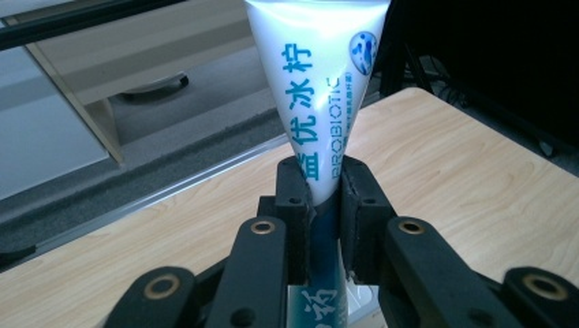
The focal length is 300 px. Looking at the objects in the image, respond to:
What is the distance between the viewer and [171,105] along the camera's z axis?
5.617 ft

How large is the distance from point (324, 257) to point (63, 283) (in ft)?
1.362

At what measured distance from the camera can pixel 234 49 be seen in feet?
4.507

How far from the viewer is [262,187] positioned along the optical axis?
1.439ft

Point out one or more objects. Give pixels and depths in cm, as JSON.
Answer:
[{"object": "white tube", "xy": [314, 82], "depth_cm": 7.7}]

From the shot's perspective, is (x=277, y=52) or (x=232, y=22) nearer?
(x=277, y=52)

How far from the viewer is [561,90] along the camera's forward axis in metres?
0.958

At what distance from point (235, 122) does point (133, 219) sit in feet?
3.810

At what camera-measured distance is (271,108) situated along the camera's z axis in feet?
5.238

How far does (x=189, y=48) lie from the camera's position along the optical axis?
49.93 inches

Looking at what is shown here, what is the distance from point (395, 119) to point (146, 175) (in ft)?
3.944

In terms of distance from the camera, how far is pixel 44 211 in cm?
126.0

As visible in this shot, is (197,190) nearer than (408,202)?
No

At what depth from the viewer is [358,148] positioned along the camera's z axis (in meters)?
0.474

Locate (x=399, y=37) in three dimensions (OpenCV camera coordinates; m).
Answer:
(0.483, -0.547, 1.278)

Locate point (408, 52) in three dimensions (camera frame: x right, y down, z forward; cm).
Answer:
(53.8, -49.3, 131.0)

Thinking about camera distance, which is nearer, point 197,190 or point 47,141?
point 197,190

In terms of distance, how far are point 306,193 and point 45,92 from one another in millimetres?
1364
